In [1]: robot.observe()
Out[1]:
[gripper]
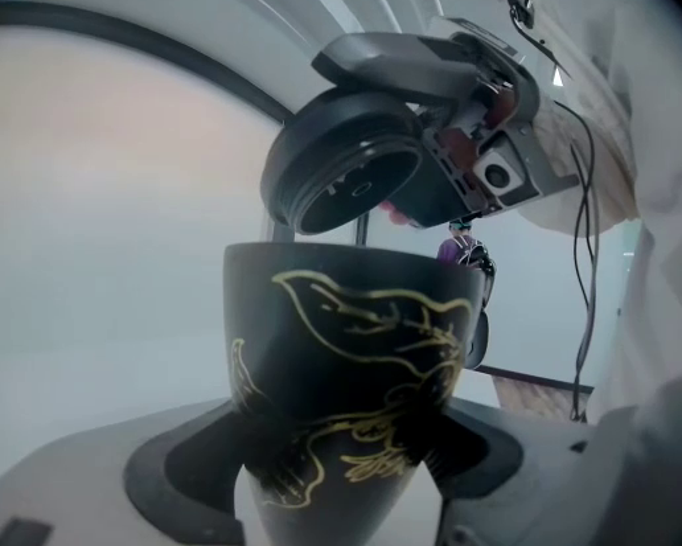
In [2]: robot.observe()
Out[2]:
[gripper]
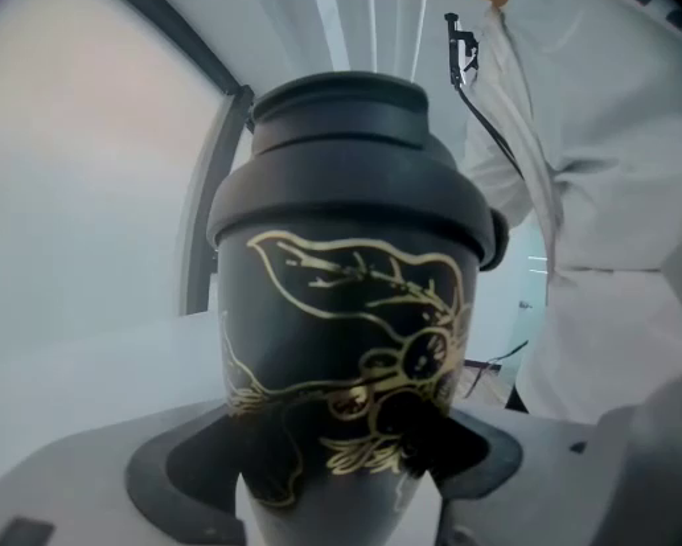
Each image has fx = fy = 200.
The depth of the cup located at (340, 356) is 6 centimeters.
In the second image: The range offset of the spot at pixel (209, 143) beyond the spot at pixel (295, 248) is 69 centimeters.
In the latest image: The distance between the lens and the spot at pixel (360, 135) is 7 centimeters.
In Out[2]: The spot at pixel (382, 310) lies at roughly 6 centimeters from the camera.
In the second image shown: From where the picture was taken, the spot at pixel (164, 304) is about 66 centimeters away.
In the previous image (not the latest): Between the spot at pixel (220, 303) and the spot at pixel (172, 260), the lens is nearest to the spot at pixel (172, 260).
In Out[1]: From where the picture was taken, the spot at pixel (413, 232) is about 248 centimeters away.
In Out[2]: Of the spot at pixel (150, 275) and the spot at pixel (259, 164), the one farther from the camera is the spot at pixel (150, 275).
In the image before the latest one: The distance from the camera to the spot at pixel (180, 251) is 62 centimeters.
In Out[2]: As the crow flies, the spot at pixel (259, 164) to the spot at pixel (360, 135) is 4 centimeters.
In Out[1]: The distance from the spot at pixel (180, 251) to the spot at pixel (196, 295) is 18 centimeters.
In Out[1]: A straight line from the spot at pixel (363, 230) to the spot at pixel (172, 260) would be 147 centimeters long.
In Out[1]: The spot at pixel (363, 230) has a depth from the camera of 178 centimeters.
